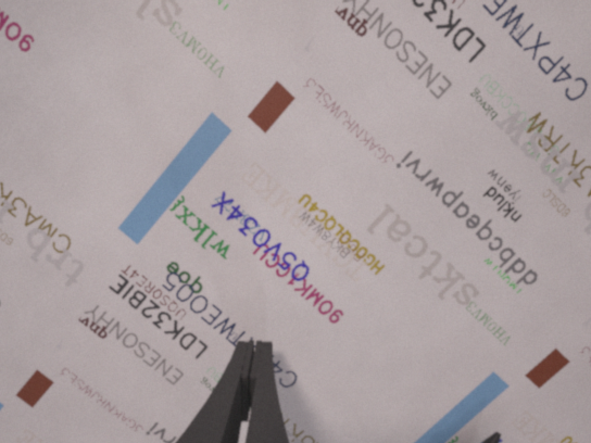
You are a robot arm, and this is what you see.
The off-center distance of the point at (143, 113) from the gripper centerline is 4.1 cm left.
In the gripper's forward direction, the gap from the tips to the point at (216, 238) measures 1.1 cm.
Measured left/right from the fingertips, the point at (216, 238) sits 1.5 cm left.
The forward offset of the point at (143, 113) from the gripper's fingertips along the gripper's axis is 1.1 cm.
